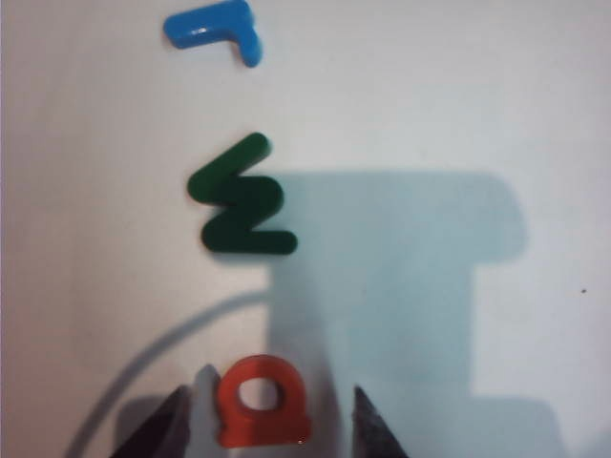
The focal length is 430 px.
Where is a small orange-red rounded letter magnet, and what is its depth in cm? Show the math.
Position in the image: (249, 426)
Edges: (216, 403), (305, 397)
Span in pixels = sqrt((305 - 216)**2 + (403 - 397)**2) = 89 px
True span ~ 2.2 cm
Depth = focal length * true span / span in pixels = 430 * 2.2 / 89 = 10.6 cm
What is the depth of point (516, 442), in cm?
11.1
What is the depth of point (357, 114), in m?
0.117
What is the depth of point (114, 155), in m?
0.118
